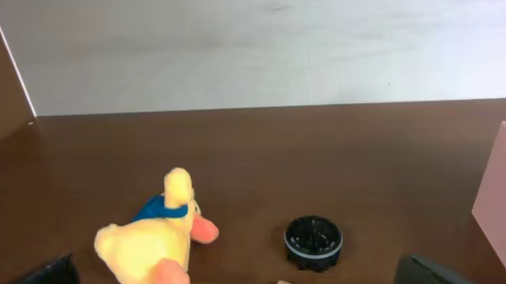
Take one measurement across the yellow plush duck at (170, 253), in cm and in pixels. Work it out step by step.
Real span ~ 10.3 cm
Edge pixels: (118, 281), (217, 229)
Span in the image = sqrt((217 - 118)**2 + (281 - 229)**2) = 112 px
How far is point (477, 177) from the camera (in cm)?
38.8
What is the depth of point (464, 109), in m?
0.534
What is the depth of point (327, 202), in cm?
37.7
